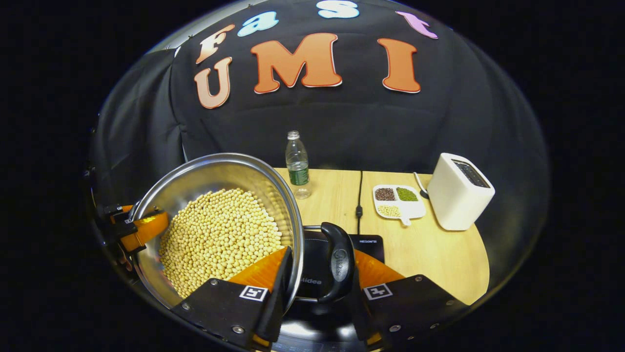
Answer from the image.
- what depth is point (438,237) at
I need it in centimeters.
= 29.6
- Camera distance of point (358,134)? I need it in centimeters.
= 58.3
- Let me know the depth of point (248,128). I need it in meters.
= 0.653
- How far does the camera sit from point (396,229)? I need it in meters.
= 0.347
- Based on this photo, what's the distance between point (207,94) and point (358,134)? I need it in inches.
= 30.6
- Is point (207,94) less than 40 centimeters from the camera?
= no
